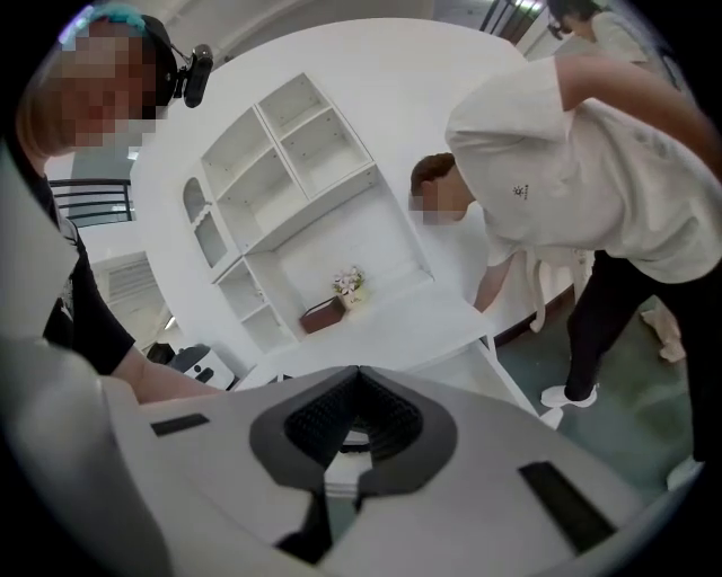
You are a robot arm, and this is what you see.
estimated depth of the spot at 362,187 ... 746 mm
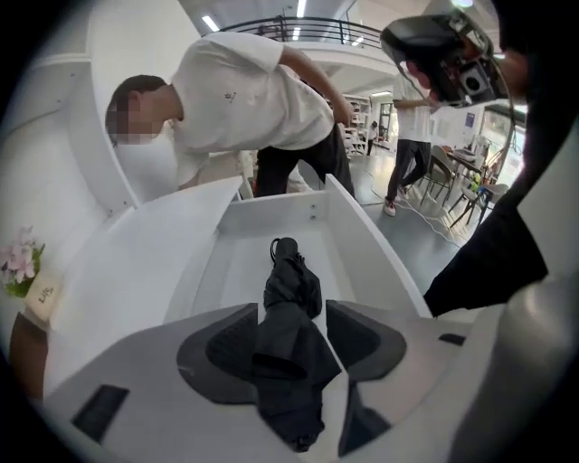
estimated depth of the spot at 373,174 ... 2236 mm
